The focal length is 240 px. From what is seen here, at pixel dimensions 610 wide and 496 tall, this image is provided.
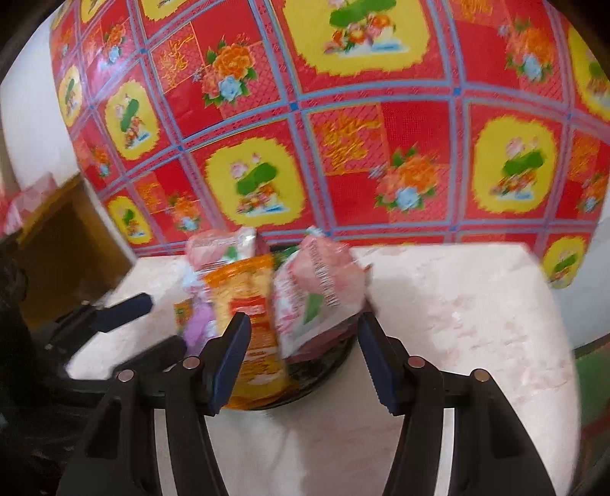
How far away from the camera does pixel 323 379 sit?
0.134m

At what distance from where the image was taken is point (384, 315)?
6.92 inches

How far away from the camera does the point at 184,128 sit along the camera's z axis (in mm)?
210

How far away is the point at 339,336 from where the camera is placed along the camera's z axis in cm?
13.5

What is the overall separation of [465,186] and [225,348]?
0.792ft

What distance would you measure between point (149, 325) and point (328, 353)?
228 mm

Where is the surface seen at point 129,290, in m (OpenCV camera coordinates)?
(-0.298, 0.059, 0.311)

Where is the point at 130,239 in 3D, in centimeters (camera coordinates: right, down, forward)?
(-36.2, -3.3, 38.7)

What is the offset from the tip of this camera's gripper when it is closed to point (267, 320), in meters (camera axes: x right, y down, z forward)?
(-0.025, 0.004, 0.013)

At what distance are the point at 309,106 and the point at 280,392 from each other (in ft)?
0.732

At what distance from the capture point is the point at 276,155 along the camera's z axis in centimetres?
21.8

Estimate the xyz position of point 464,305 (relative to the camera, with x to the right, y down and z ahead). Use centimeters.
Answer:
(12.9, 4.0, 15.5)

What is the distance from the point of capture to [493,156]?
6.09 inches

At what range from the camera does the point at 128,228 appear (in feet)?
1.198

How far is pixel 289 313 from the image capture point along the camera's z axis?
0.137 metres

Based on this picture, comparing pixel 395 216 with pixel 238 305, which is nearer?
pixel 238 305

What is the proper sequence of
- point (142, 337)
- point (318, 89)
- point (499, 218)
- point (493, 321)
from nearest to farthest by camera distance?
point (493, 321) < point (318, 89) < point (499, 218) < point (142, 337)

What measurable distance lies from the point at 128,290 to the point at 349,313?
376 mm

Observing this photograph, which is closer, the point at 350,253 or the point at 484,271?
the point at 350,253

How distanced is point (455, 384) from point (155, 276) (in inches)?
15.29

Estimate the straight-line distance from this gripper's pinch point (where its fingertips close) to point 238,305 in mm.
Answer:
45

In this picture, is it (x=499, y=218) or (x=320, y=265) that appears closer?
(x=320, y=265)

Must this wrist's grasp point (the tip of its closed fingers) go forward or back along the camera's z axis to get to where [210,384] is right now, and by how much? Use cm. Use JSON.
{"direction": "back", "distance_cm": 6.3}

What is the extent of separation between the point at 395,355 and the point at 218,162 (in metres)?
0.250

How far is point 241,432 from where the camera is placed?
12.9 centimetres

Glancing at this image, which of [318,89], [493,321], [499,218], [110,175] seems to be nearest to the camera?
[493,321]

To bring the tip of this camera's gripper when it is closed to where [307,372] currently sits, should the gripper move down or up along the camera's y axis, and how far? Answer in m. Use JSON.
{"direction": "down", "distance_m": 0.042}
